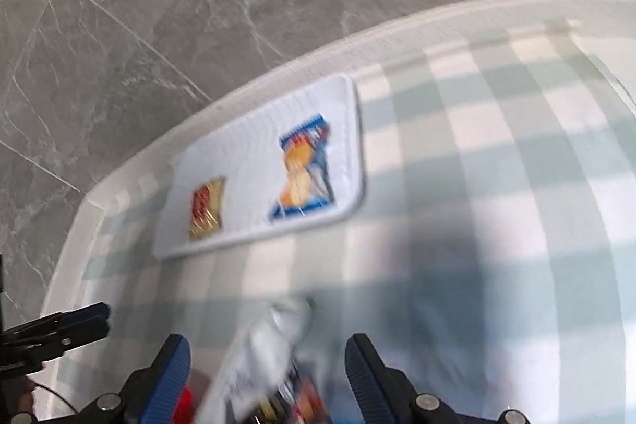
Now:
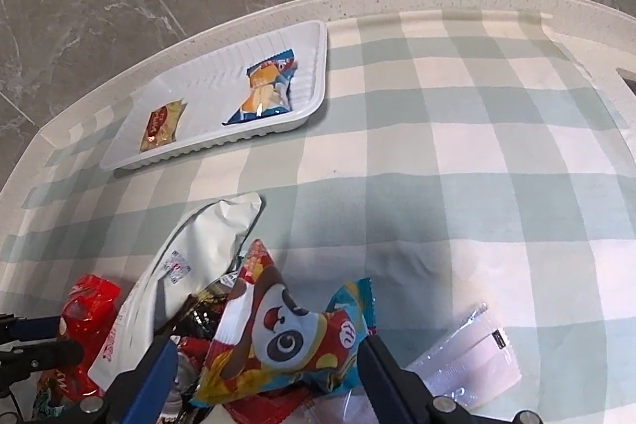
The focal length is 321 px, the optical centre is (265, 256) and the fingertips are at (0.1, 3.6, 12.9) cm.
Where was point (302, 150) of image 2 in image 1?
[346, 242]
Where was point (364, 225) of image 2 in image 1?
[408, 333]
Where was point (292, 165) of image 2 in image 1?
[337, 260]
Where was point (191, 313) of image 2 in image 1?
[255, 421]
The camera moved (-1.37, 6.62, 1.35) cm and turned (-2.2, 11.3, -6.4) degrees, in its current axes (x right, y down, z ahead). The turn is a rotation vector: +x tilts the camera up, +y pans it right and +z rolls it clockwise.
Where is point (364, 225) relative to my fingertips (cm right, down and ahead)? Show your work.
In image 1: (408, 333)
Lens distortion: too large to triangulate
Depth by eye ≈ 18.7 cm
Right of the camera ≈ 6.0 cm
Down from the camera ≈ -1.9 cm
Offset = (right, down, depth) − fingertips = (6.0, -1.9, 18.7) − (0.1, 3.6, 12.9) = (5.9, -5.5, 5.8) cm
Between the fingers? no
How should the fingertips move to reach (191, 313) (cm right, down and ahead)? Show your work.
In image 1: (255, 421)
Lens distortion: too large to triangulate
Depth by eye ≈ 17.8 cm
Right of the camera = (x − centre x) × depth / focal length = (191 − 265) × 17.8 / 321 = -4.1 cm
Down from the camera = (y − centre y) × depth / focal length = (313 − 256) × 17.8 / 321 = 3.2 cm
Offset = (right, down, depth) − fingertips = (-4.1, 3.2, 17.8) − (0.1, 3.6, 12.9) = (-4.2, -0.4, 4.9) cm
Between the fingers? no
